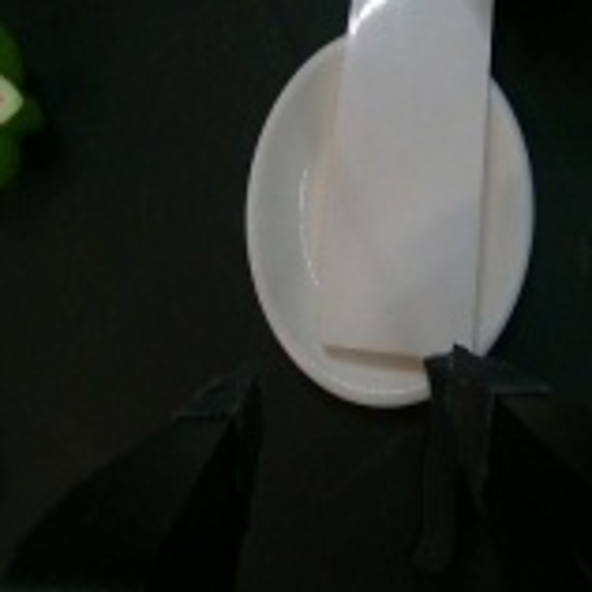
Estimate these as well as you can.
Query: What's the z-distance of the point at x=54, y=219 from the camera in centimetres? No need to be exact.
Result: about 23 centimetres
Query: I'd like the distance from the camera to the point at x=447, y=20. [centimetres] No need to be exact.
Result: about 18 centimetres
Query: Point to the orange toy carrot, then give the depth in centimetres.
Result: I can't spot any orange toy carrot.
